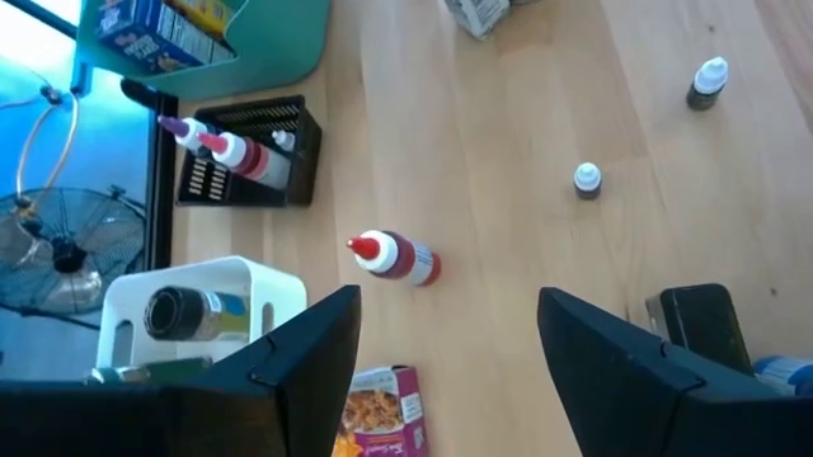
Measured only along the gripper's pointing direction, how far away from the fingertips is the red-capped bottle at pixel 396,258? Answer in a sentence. Looking down the gripper's axis, the fingertips are behind the red-capped bottle at pixel 396,258 by 168 mm.
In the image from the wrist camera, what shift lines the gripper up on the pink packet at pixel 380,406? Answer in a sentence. Getting the TCP in line with the pink packet at pixel 380,406 takes 33 mm to the left and 176 mm down.
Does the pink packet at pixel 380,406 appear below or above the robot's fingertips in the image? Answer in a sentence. In the image, the pink packet at pixel 380,406 is below the robot's fingertips.
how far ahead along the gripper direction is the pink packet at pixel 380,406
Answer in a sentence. Looking down the gripper's axis, the fingertips are behind the pink packet at pixel 380,406 by 152 mm.
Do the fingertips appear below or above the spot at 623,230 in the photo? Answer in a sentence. The fingertips appear below the spot at 623,230 in the photo.
